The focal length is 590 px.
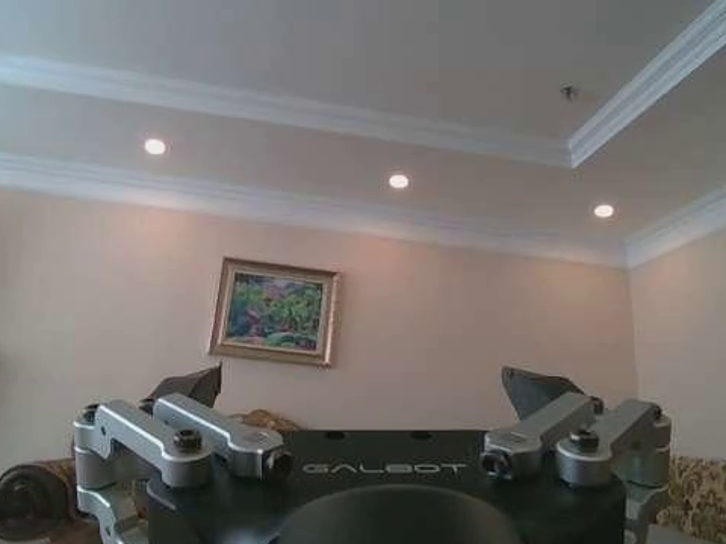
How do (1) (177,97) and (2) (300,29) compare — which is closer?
(2) (300,29)

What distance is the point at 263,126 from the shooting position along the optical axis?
3212mm

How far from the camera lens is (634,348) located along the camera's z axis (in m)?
4.28

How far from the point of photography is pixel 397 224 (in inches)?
164.30

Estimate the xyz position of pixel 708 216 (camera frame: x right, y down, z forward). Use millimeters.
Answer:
(2134, -345, 3720)

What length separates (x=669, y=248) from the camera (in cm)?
405.6

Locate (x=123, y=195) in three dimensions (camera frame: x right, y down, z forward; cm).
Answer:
(-160.3, -51.2, 385.2)

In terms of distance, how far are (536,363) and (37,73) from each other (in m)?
3.38

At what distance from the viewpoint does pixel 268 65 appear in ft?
9.38

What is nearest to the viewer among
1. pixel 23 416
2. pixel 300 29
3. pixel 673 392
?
pixel 300 29

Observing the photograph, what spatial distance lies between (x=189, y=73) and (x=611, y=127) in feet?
7.19

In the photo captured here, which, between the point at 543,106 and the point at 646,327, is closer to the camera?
the point at 543,106

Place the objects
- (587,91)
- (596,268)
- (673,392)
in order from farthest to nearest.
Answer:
(596,268)
(673,392)
(587,91)

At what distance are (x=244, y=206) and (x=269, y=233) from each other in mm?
257

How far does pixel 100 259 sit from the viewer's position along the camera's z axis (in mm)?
3712

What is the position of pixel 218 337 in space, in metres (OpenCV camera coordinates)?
(-0.915, 0.413, 3.722)

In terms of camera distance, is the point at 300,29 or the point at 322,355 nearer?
the point at 300,29

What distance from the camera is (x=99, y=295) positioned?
364.9 centimetres

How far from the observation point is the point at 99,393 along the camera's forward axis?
10.819ft

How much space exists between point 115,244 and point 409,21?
7.793 ft

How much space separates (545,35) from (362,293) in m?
2.03

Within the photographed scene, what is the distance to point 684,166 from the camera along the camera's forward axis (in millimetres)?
3354

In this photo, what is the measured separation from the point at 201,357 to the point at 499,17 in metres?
2.50
